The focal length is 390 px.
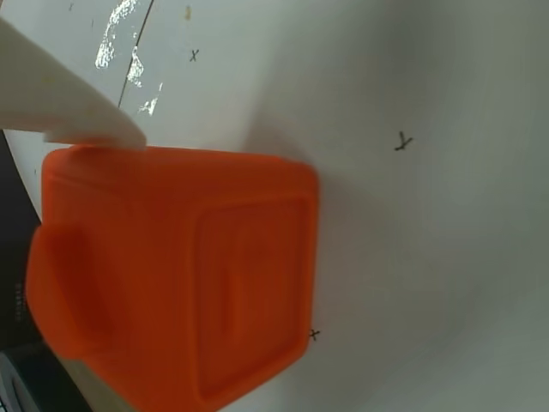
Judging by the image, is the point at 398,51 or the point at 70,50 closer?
the point at 398,51

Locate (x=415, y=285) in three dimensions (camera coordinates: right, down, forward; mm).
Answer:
(29, 18, 71)

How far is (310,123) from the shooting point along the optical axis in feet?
0.271

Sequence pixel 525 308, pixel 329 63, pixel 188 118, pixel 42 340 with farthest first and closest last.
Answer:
pixel 42 340, pixel 188 118, pixel 329 63, pixel 525 308

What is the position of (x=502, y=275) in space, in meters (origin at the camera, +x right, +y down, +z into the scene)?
(0.044, 0.015, 0.061)

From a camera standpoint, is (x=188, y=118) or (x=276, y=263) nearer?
(x=276, y=263)

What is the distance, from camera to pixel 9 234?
0.520 ft

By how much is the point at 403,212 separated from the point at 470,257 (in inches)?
0.64

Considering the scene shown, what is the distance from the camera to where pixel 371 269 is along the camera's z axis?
77 millimetres

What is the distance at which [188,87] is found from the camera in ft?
0.341

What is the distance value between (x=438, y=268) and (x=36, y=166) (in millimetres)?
193

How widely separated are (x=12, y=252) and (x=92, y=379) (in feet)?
0.246

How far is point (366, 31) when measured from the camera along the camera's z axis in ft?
0.239

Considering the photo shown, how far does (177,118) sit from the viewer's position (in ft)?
0.352

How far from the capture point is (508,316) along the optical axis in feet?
0.196

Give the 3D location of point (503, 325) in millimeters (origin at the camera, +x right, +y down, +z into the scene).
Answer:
(46, 25, 60)

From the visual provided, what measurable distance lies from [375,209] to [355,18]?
40 mm

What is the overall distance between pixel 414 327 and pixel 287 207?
0.118 ft

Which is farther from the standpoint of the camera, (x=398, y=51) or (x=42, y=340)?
(x=42, y=340)

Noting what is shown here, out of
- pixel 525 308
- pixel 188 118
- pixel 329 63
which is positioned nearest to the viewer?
pixel 525 308

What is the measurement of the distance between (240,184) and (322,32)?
0.131ft

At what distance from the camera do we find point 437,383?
2.70 inches

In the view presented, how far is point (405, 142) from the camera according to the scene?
7.1cm
